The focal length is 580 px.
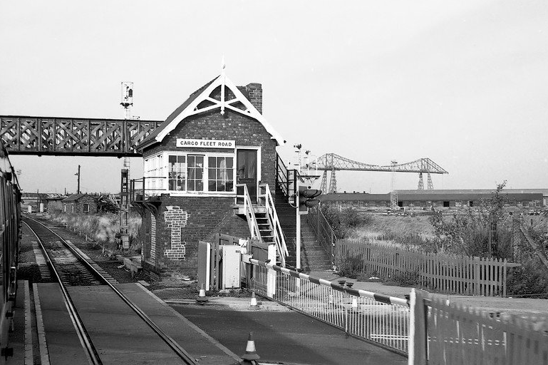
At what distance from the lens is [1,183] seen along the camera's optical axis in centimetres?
726

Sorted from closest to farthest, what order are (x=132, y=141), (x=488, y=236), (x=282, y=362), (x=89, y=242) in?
(x=282, y=362) → (x=488, y=236) → (x=132, y=141) → (x=89, y=242)

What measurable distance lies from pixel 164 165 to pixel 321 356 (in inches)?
489

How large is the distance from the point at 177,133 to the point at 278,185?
16.3 ft

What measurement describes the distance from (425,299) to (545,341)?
1.75 meters

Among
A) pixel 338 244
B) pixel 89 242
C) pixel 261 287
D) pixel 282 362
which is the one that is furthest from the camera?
pixel 89 242

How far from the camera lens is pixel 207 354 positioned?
28.9 feet

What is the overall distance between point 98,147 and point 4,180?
27.5 m

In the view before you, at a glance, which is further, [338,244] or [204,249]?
[338,244]

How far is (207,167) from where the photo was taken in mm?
20451

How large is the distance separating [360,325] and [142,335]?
12.6 feet

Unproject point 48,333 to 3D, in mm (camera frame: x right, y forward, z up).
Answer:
(-3959, 10275, -2649)

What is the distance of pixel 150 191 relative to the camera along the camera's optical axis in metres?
21.5

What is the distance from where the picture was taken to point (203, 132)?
20.4 meters

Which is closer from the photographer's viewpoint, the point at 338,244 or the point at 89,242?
the point at 338,244

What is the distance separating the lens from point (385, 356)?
9038mm

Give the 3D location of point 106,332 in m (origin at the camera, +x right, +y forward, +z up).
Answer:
(-2.96, 10.35, -2.65)

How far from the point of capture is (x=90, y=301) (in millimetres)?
14090

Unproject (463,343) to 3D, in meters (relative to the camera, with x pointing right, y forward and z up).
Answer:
(1.85, 5.69, -1.57)

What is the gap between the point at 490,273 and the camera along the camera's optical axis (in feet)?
50.5

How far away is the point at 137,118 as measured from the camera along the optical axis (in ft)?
112

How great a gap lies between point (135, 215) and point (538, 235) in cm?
4823
